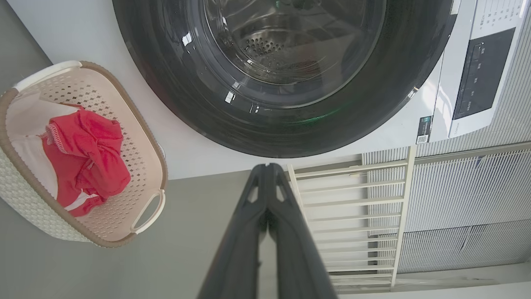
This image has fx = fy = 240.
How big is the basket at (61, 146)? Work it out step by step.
Real span: about 27.8 cm
Edge pixels: (16, 85), (131, 238)
Span in the image = sqrt((131 - 16)^2 + (238 - 85)^2) = 191 px
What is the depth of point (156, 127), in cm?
49.9
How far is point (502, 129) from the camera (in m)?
1.354
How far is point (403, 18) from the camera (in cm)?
32.6
